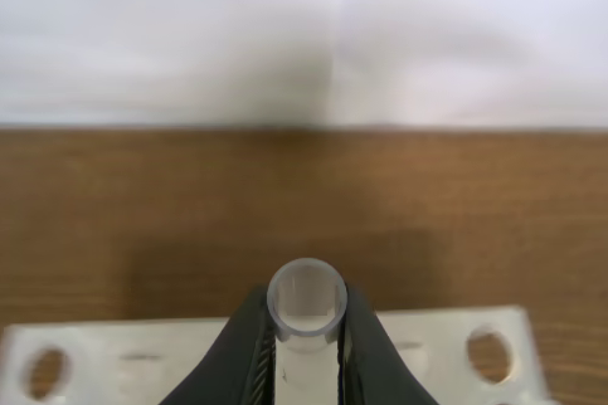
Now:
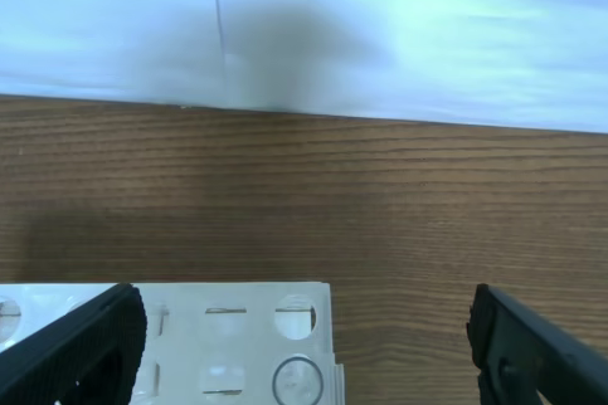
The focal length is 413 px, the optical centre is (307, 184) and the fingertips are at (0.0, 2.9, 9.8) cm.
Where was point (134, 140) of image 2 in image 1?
[229, 167]
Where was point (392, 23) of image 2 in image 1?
[523, 17]
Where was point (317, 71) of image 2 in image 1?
[438, 77]
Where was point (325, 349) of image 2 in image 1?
[538, 396]
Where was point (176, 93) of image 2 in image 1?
[270, 114]
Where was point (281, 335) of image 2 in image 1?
[475, 377]
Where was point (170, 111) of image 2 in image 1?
[263, 134]
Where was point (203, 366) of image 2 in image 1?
out of view
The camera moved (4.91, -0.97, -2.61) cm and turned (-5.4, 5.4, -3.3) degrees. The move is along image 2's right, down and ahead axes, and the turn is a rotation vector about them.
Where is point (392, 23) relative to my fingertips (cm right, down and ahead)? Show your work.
Match in image 1: (523, 17)
Lens distortion: small
Without the rotation = (523, 17) rotated by (5.4, -5.4, 3.3) degrees = (493, -10)
Shift in x = 493 - 392 = 101 px
Pixels from centre = 493 - 307 = 186 px
Depth = (focal length * move right - pixels from centre * move ahead) / shift = (413 * 4.91 - 186 * (-2.61)) / 101 = (2027.83 - (-485.46)) / 101 = 2513.29 / 101 = 24.9 cm
Right of the camera = (x - centre x) * depth / focal length = (392 - 307) * 24.9 / 413 = 5.1 cm
Down from the camera = (y - centre y) * depth / focal length = (23 - 184) * 24.9 / 413 = -9.7 cm
From the fingertips = (right, down, depth) - fingertips = (5.1, -9.7, 24.9) - (0.0, 2.9, 9.8) = (5.1, -12.6, 15.1) cm
Would closing now pinch that exact spot? no
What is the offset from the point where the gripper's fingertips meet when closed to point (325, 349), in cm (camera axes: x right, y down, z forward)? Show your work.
Match in image 1: (538, 396)
Lens distortion: small
Without the rotation = (538, 396) rotated by (5.4, -5.4, 3.3) degrees = (471, 352)
Shift in x = 471 - 325 = 146 px
Pixels from centre = 471 - 307 = 164 px
Depth = (focal length * move right - pixels from centre * move ahead) / shift = (413 * 4.91 - 164 * (-2.61)) / 146 = (2027.83 - (-428.04)) / 146 = 2455.87 / 146 = 16.8 cm
Right of the camera = (x - centre x) * depth / focal length = (325 - 307) * 16.8 / 413 = 0.7 cm
Down from the camera = (y - centre y) * depth / focal length = (349 - 184) * 16.8 / 413 = 6.7 cm
From the fingertips = (right, down, depth) - fingertips = (0.7, 6.7, 16.8) - (0.0, 2.9, 9.8) = (0.7, 3.8, 7.0) cm
Would closing now pinch that exact spot? no
